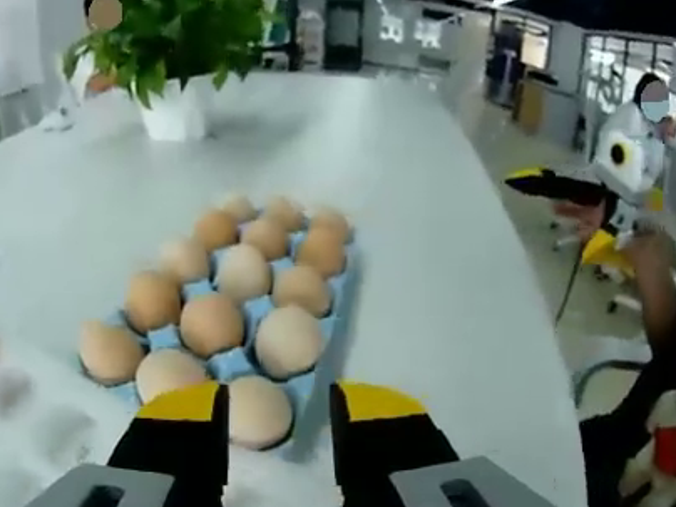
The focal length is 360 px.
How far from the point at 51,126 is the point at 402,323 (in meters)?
0.96

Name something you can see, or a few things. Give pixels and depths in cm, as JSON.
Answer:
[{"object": "potted plant", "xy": [174, 35], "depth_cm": 39.6}, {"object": "blue egg tray", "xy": [332, 312], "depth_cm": 25.0}]

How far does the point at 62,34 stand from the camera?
1.89 meters

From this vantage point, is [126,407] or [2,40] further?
[2,40]

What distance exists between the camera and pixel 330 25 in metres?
5.74

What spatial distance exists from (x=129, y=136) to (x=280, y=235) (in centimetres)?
56.1

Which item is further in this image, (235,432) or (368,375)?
(368,375)

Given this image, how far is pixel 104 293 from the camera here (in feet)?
0.87

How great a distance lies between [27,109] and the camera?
1915 mm

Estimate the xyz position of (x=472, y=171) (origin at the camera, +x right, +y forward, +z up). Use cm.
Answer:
(25.4, 61.5, 14.4)

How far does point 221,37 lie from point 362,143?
13.06 inches

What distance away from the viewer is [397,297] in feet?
1.03

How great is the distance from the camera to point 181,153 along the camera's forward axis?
55.4 centimetres

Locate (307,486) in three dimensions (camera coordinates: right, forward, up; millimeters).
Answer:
(-9, 146, -113)

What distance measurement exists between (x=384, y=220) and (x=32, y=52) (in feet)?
10.58

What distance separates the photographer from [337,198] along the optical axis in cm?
46.2

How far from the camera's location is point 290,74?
58.55 inches

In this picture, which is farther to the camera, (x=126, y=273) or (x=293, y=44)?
(x=293, y=44)
